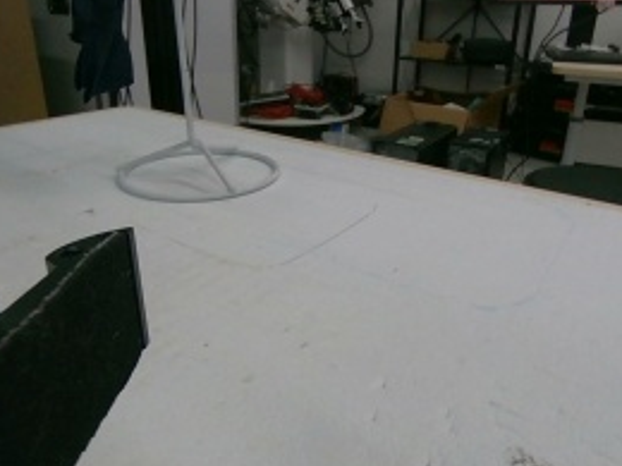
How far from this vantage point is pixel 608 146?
1701 mm

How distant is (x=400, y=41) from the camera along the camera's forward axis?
11.062 feet

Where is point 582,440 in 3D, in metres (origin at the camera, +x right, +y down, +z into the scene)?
(0.100, 0.077, 0.188)

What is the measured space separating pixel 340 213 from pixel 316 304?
12.5 centimetres

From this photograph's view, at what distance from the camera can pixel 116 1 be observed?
1.122 feet

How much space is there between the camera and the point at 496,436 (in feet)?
0.626

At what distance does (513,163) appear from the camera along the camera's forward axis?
267.5 centimetres

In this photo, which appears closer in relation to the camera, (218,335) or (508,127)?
(218,335)

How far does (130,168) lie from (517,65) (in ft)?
9.364

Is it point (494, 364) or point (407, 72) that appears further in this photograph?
point (407, 72)

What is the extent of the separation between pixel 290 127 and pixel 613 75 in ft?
6.825

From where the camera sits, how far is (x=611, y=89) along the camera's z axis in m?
2.191

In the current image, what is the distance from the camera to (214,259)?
31.7 cm

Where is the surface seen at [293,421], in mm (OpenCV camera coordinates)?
(-7, 71, 197)

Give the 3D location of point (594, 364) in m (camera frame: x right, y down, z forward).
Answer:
(0.127, 0.059, 0.228)

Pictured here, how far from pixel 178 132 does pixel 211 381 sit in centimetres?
43.8

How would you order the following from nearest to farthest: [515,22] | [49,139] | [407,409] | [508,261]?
[407,409], [508,261], [49,139], [515,22]

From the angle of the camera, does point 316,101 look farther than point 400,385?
Yes

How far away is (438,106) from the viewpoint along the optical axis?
100.79 inches

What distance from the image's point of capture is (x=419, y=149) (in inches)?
64.91

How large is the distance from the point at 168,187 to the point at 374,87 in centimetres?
331.3

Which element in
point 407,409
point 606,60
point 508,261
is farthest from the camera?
point 606,60

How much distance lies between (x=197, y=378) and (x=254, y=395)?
0.027 m
